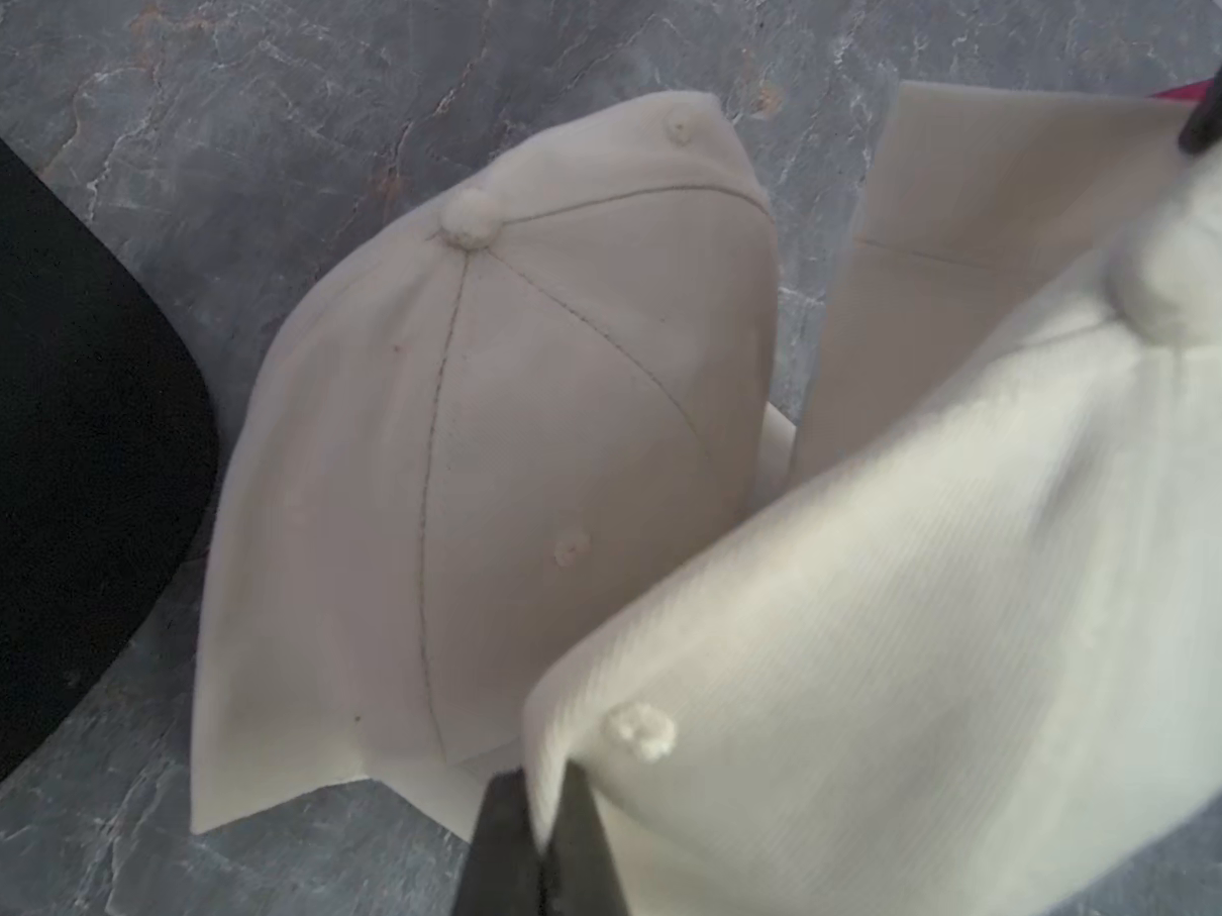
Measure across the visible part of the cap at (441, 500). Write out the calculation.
Actual size ~ 21.3 cm
Edge pixels: (192, 789), (744, 152)
Size in the image = sqrt((744 - 192)**2 + (789 - 152)**2) = 843 px
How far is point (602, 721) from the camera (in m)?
0.085
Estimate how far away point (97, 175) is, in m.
0.230
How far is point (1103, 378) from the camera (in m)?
0.075
